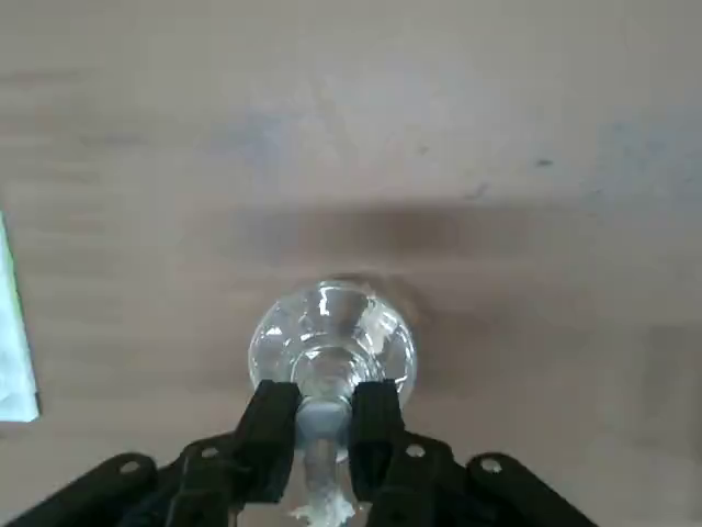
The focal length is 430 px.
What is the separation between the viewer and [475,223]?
230 mm

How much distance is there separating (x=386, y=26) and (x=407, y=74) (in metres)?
0.025

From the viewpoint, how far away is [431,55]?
0.700ft

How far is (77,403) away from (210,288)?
129 millimetres

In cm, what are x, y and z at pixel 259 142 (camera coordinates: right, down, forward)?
(-5.2, -6.9, 23.1)

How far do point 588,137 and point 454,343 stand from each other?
0.130 m

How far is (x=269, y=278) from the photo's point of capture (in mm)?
248

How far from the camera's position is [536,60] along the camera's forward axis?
20.9 cm

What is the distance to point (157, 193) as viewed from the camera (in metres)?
0.243

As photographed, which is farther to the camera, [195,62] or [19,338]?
[19,338]

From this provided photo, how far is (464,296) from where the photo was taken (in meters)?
0.239

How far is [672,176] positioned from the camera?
215 millimetres

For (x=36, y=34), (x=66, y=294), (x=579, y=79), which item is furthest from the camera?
(x=66, y=294)

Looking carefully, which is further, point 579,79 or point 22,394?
point 22,394

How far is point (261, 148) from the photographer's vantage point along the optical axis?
0.760ft

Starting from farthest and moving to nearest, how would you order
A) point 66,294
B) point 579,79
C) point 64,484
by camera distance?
point 64,484 > point 66,294 > point 579,79

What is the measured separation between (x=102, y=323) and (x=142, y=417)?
0.068 m

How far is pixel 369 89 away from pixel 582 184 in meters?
0.122

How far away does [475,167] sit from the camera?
223 millimetres

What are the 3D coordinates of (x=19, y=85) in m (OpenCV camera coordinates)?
(-0.189, -0.103, 0.237)

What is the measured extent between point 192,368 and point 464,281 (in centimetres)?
17.5

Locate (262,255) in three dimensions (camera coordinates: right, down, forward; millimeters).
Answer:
(-53, -7, 245)

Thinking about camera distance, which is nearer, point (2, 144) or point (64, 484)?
point (2, 144)
